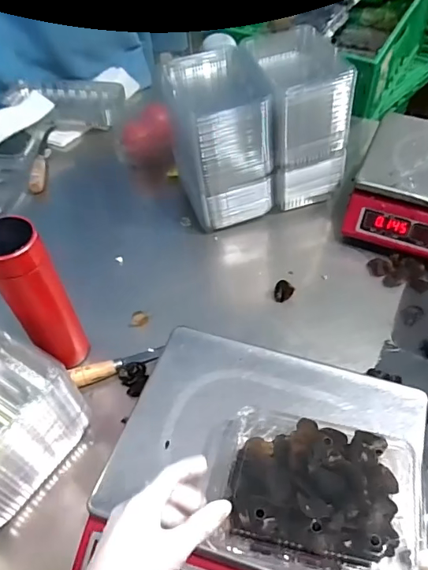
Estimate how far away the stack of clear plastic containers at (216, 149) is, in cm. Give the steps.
Opposite edges: (208, 51), (241, 223)
Physical size ≈ 29.5 cm
Size in pixels = √((241 − 208)² + (223 − 51)²) = 175 px
Focal length ≈ 460 px
Distance = focal length × physical size ÷ size in pixels = 460 × 29.5 ÷ 175 = 77.5 cm
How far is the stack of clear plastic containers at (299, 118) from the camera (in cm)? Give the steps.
Opposite edges: (291, 27), (329, 197)
Physical size ≈ 30.2 cm
Size in pixels = √((329 − 291)² + (197 − 27)²) = 174 px
Distance = focal length × physical size ÷ size in pixels = 460 × 30.2 ÷ 174 = 79.8 cm
